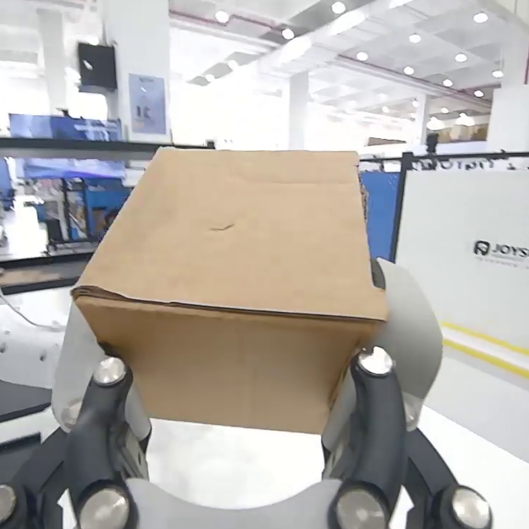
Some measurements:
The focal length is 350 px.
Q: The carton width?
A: approx. 3.1in
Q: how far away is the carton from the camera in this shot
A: approx. 3.4in
